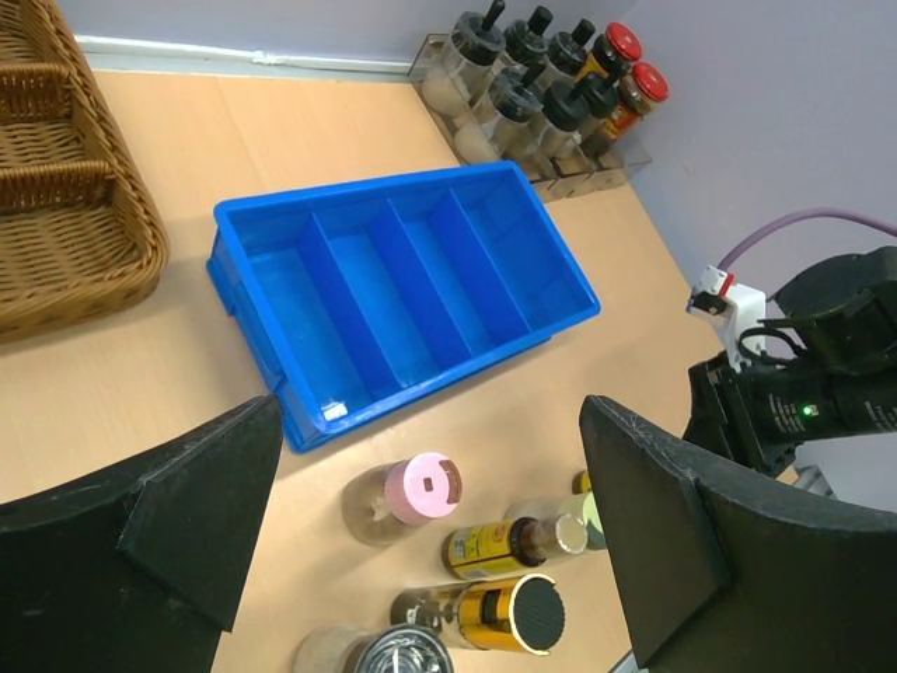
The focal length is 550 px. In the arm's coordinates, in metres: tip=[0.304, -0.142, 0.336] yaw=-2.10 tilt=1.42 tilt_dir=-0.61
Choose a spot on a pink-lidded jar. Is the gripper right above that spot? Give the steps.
Pink-lidded jar: pixel (400, 497)
Where the gripper would land: (237, 559)
Offset right in the picture ≈ 0.086 m
Offset up in the picture ≈ 0.034 m
Picture right, in the arm's axes = (cos(yaw), sin(yaw)) = (cos(-2.10), sin(-2.10)) = (-0.505, -0.863)
Picture up, in the arm's axes = (-sin(yaw), cos(yaw)) = (0.863, -0.505)
Move = offset right × picture right + offset up × picture up = 0.086 × (-0.505, -0.863) + 0.034 × (0.863, -0.505) = (-0.014, -0.091) m
Target = tip + move = (0.304, -0.142) + (-0.014, -0.091) = (0.290, -0.233) m
Distance to move = √((-0.014)² + (-0.091)²) = 0.092 m
Lined up (within 0.02 m)? 0.092 ≥ 0.02, so no
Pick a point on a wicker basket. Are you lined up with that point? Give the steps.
Wicker basket: pixel (81, 239)
Where the gripper would land: (237, 559)
Offset right in the picture ≈ -0.161 m
Offset up in the picture ≈ 0.224 m
Picture right, in the arm's axes = (cos(yaw), sin(yaw)) = (cos(-2.10), sin(-2.10)) = (-0.505, -0.863)
Picture up, in the arm's axes = (-sin(yaw), cos(yaw)) = (0.863, -0.505)
Move = offset right × picture right + offset up × picture up = -0.161 × (-0.505, -0.863) + 0.224 × (0.863, -0.505) = (0.275, 0.026) m
Target = tip + move = (0.304, -0.142) + (0.275, 0.026) = (0.579, -0.116) m
Distance to move = √(0.275² + 0.026²) = 0.276 m
Lined up (within 0.02 m)? 0.276 ≥ 0.02, so no
